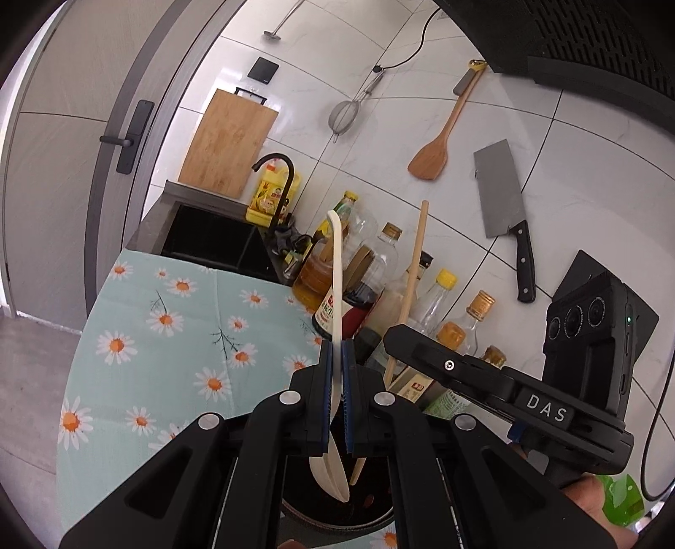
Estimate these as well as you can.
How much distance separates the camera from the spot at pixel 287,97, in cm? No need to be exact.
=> Maybe 76cm.
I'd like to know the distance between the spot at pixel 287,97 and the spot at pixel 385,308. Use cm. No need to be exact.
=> Roughly 82cm in a straight line.
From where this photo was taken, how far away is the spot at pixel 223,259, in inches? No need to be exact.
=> Around 36in.
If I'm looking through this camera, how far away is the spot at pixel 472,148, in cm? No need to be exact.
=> 42cm, roughly.
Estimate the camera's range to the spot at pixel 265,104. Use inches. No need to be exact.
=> The spot at pixel 265,104 sits about 29in away.
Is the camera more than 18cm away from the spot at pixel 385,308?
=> Yes
